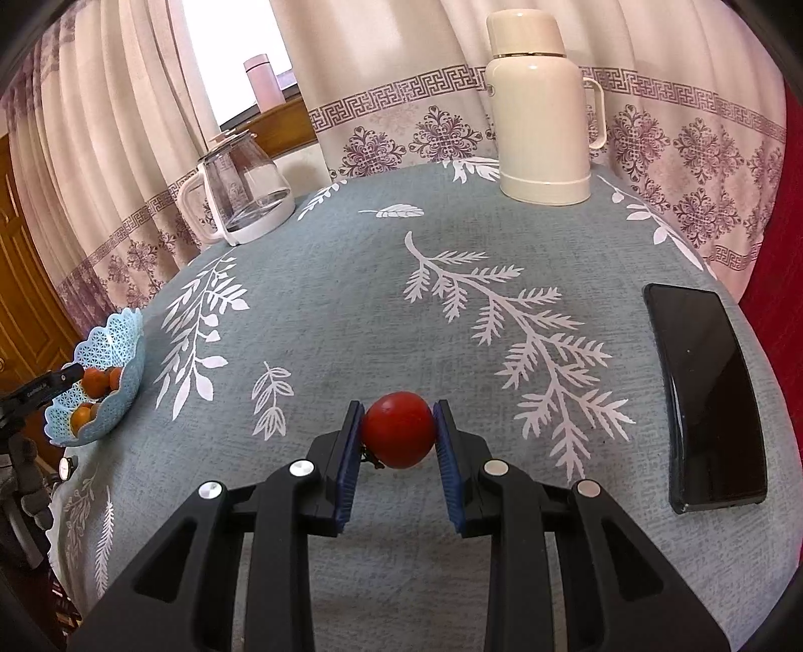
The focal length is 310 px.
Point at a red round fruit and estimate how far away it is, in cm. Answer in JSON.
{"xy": [400, 424], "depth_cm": 10.5}
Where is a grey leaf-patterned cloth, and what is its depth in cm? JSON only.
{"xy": [506, 309], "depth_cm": 20.8}
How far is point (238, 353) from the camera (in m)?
0.256
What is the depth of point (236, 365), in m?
0.244
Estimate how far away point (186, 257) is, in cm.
74.8
